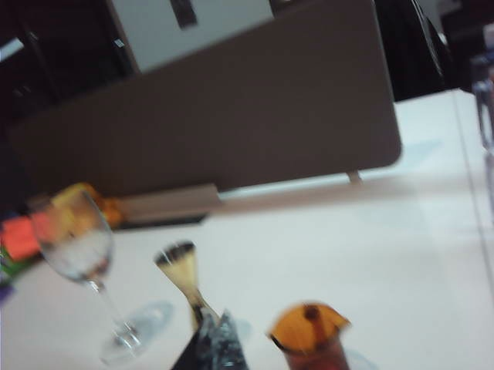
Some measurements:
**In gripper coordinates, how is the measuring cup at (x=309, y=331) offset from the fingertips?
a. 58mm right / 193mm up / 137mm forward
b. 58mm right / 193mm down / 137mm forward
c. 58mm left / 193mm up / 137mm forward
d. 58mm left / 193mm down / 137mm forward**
b

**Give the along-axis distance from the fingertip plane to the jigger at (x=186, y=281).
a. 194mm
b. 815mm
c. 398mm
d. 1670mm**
a

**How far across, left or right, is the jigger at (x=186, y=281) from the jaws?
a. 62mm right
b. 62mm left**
b

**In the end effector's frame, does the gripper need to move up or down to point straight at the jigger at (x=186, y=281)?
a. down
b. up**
a

